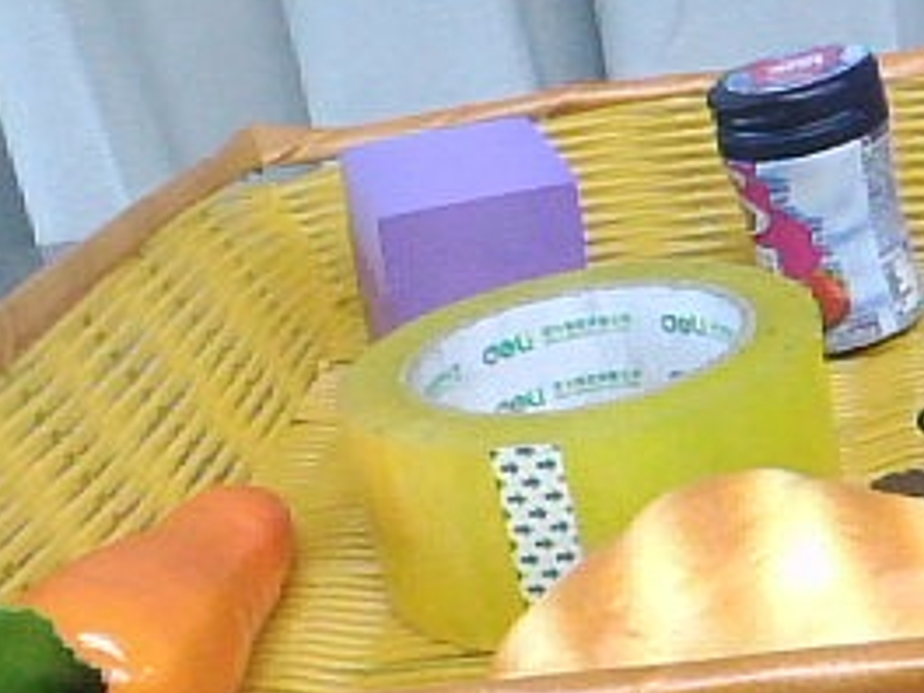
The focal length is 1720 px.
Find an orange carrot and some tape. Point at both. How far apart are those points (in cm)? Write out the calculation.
Orange carrot: at (159, 607), depth ~ 32.6 cm
Tape: at (649, 393), depth ~ 35.0 cm
Offset across the image ~ 10.1 cm
Depth offset = 35.0 - 32.6 = 2.4 cm
Distance = sqrt(offset across the image**2 + depth offset**2) = sqrt(10.1**2 + 2.4**2) = 10.4 cm
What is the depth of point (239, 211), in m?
0.534
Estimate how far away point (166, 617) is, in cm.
32.3
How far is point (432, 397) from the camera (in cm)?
39.8
